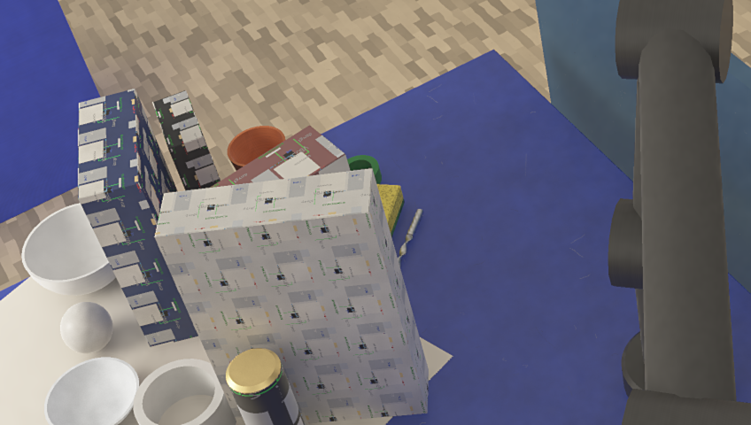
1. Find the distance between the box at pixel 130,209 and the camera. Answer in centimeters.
141 cm
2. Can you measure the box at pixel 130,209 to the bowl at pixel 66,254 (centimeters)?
29 cm
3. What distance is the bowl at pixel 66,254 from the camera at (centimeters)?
167 cm
